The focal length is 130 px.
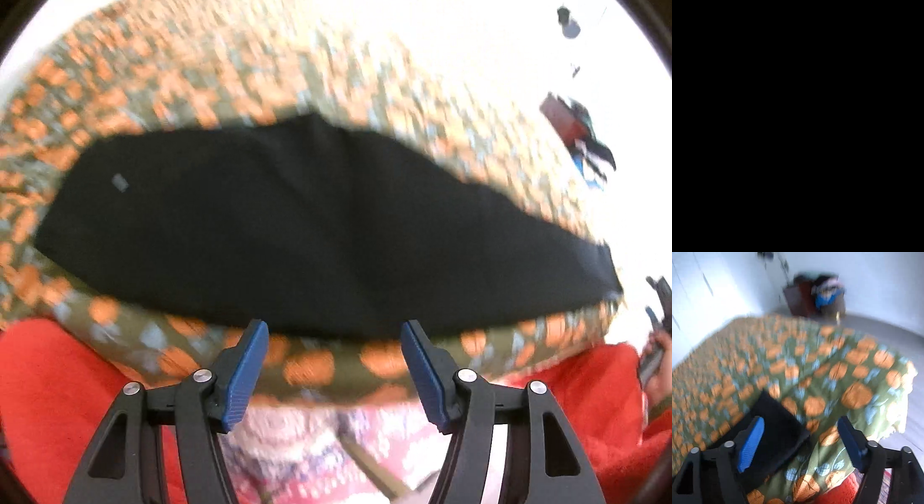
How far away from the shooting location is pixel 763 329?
0.58 m

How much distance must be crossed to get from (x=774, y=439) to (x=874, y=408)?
0.508 ft

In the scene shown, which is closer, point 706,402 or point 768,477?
point 768,477

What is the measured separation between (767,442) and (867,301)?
1841 mm

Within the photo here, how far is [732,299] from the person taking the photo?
1.86m

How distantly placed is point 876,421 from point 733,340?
0.76m

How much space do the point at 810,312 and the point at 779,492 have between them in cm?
197.8

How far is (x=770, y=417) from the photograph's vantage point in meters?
0.21

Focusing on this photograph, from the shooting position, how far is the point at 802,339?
15.08 inches

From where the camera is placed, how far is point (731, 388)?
1.142ft

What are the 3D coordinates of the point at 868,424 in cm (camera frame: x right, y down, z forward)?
(9.2, 6.1, 14.3)

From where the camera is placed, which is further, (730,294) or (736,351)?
(730,294)

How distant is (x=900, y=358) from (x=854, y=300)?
1697 millimetres

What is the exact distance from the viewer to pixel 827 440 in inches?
6.01

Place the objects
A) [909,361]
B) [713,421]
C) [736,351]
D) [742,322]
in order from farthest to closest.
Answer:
[742,322] > [736,351] > [713,421] > [909,361]

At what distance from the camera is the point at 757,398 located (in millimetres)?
273

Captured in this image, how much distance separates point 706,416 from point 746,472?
0.26 metres

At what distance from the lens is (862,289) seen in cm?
121.5

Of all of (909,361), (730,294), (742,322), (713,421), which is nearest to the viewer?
(909,361)

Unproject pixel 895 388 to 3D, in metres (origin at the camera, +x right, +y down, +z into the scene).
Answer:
(0.164, 0.016, 0.171)

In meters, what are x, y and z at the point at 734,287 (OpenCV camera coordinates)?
(-1.193, -1.708, 1.746)

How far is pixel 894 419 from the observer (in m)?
0.16
